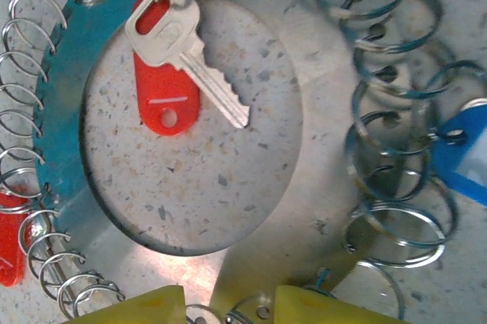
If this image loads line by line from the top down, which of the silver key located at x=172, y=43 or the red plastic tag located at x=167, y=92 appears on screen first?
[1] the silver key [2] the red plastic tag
1
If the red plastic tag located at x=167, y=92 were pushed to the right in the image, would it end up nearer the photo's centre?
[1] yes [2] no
1
